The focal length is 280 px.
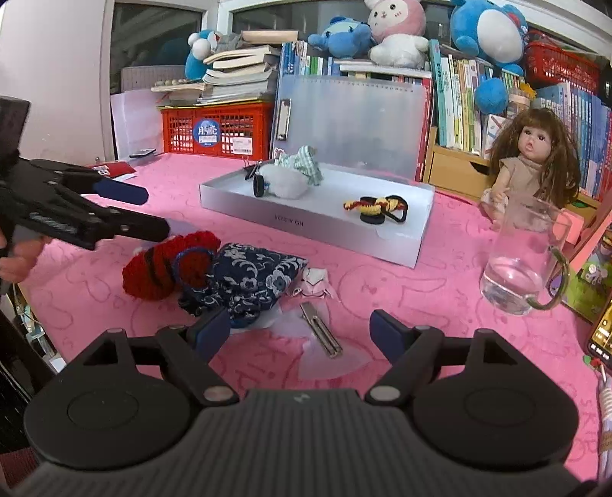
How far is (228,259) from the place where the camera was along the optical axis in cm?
21.2

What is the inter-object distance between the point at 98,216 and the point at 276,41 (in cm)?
62.0

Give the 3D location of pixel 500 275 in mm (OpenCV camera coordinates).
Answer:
(193, 31, 229)

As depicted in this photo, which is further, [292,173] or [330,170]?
[330,170]

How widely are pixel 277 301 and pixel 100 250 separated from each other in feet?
0.75

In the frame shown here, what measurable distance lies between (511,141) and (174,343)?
0.56m

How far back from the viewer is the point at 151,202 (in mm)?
406

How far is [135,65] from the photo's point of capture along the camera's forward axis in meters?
0.60

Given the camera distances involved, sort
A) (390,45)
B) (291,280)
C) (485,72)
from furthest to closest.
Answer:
(390,45) → (485,72) → (291,280)

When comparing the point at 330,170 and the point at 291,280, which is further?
the point at 330,170

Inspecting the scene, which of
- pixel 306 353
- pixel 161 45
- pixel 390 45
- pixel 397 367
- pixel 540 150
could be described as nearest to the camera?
pixel 397 367

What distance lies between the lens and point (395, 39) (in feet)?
1.67

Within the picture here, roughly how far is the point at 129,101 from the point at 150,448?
864 millimetres

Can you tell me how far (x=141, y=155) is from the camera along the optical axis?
2.068 ft

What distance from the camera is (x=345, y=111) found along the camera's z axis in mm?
556

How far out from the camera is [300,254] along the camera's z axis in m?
0.29

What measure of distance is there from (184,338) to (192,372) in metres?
0.03

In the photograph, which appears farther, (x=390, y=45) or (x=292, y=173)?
(x=390, y=45)

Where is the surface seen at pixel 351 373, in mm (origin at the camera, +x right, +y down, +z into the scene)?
(31, 84, 170)

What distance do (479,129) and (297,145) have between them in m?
0.41

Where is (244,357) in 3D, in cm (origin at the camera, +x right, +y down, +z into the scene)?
(-3.9, 7.6, 17.7)

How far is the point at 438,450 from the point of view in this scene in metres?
0.04

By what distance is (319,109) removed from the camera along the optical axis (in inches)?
22.52
